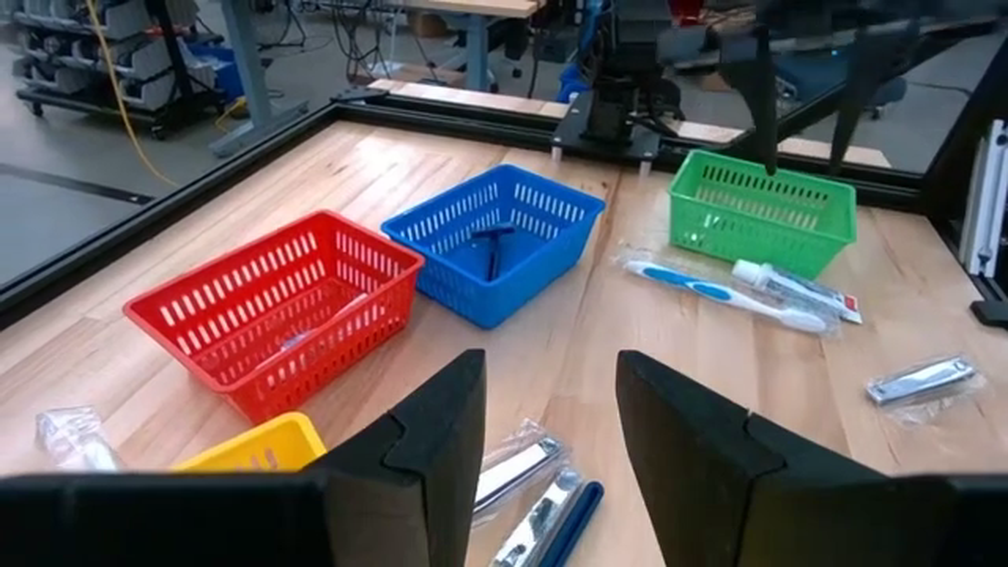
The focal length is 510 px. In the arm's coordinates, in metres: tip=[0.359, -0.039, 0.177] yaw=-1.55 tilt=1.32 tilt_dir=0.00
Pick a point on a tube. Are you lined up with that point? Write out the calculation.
Tube: pixel (796, 290)
Going straight down, the gripper lands: below the image
Offset right in the image ≈ 0.233 m
Offset up in the image ≈ 0.259 m
Image right, in the arm's axes = (cos(yaw), sin(yaw)) = (cos(-1.55), sin(-1.55)) = (0.021, -1.000)
Image up, in the arm's axes = (-sin(yaw), cos(yaw)) = (1.000, 0.021)
Move = offset right * image right + offset up * image up = 0.233 * (0.021, -1.000) + 0.259 * (1.000, 0.021) = (0.264, -0.228) m
Goal = tip + move = (0.359, -0.039) + (0.264, -0.228) = (0.623, -0.267) m
Length of the move = sqrt(0.264^2 + (-0.228)^2) = 0.349 m
Lined up (within 0.02 m)? 0.349 >= 0.02, so no
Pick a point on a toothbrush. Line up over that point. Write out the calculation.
Toothbrush: pixel (725, 292)
Going straight down, the gripper lands: below the image
Offset right in the image ≈ 0.175 m
Offset up in the image ≈ 0.258 m
Image right, in the arm's axes = (cos(yaw), sin(yaw)) = (cos(-1.55), sin(-1.55)) = (0.021, -1.000)
Image up, in the arm's axes = (-sin(yaw), cos(yaw)) = (1.000, 0.021)
Move = offset right * image right + offset up * image up = 0.175 * (0.021, -1.000) + 0.258 * (1.000, 0.021) = (0.262, -0.170) m
Goal = tip + move = (0.359, -0.039) + (0.262, -0.170) = (0.621, -0.209) m
Length of the move = sqrt(0.262^2 + (-0.170)^2) = 0.312 m
Lined up before moving (within 0.02 m)? 0.312 >= 0.02, so no
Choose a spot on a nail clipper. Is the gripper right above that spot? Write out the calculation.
Nail clipper: pixel (925, 378)
Going straight down, the gripper lands: below the image
Offset right in the image ≈ 0.287 m
Offset up in the image ≈ 0.171 m
Image right, in the arm's axes = (cos(yaw), sin(yaw)) = (cos(-1.55), sin(-1.55)) = (0.021, -1.000)
Image up, in the arm's axes = (-sin(yaw), cos(yaw)) = (1.000, 0.021)
Move = offset right * image right + offset up * image up = 0.287 * (0.021, -1.000) + 0.171 * (1.000, 0.021) = (0.177, -0.283) m
Goal = tip + move = (0.359, -0.039) + (0.177, -0.283) = (0.536, -0.322) m
Length of the move = sqrt(0.177^2 + (-0.283)^2) = 0.334 m
Lined up (within 0.02 m)? 0.334 >= 0.02, so no
